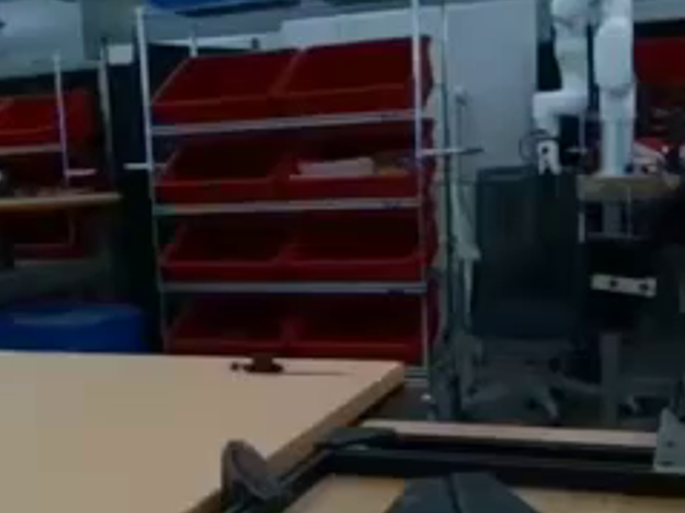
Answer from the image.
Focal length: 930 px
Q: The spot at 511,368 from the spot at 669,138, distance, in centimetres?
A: ~126.6 cm
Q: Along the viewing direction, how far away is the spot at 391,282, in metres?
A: ~3.649 m
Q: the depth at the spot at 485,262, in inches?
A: ~148.7 in
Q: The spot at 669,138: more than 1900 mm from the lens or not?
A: yep
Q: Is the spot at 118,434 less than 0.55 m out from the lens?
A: nope
